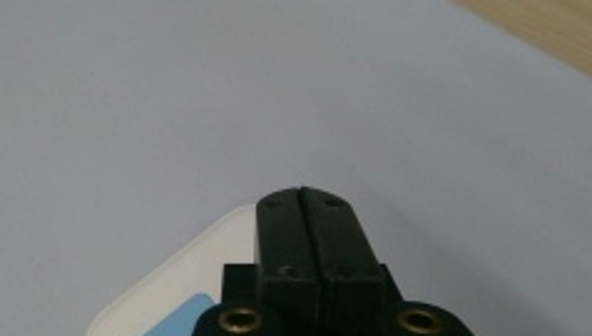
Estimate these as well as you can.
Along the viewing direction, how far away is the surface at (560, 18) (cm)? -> 24.8 cm
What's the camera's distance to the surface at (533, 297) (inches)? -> 6.7 in
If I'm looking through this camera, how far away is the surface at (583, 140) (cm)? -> 19.4 cm
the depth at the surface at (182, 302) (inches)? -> 5.9 in
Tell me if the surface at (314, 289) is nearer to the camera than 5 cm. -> no
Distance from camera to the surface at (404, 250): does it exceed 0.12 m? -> yes
